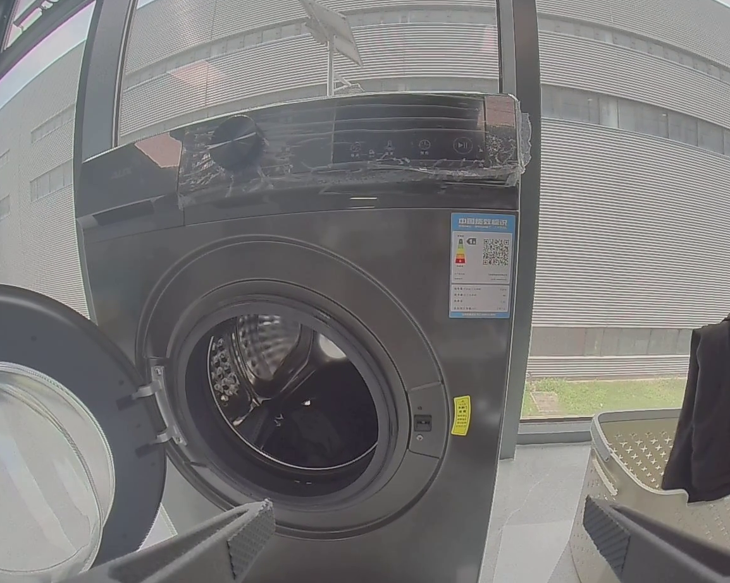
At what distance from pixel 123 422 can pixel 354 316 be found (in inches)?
14.07

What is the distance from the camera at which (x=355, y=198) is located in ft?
1.103

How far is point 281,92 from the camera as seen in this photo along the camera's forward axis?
96.7 centimetres

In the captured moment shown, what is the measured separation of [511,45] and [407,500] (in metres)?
1.071

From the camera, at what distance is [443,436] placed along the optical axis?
37.0 centimetres

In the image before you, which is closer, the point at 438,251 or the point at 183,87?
the point at 438,251

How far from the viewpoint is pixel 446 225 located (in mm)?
326

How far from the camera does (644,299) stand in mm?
832

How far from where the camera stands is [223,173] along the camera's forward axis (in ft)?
1.157

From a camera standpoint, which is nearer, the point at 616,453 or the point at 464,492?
the point at 464,492

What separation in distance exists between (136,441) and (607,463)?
74.1 cm

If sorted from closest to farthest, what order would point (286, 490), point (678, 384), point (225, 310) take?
1. point (225, 310)
2. point (286, 490)
3. point (678, 384)

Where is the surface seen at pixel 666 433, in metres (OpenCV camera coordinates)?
(0.650, 0.294, 0.484)

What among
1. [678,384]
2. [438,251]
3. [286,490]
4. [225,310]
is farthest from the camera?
[678,384]

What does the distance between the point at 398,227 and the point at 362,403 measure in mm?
323

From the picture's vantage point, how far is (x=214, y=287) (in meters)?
0.397

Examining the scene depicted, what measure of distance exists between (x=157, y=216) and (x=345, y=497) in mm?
452

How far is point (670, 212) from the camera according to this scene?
76.9 centimetres

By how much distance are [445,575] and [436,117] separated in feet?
2.173

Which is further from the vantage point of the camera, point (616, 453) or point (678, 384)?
point (678, 384)

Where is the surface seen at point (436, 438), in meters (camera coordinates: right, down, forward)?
(0.085, 0.182, 0.374)

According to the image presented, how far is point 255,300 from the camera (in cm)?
38.8

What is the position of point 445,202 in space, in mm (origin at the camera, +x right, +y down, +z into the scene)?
(78, -91, 322)
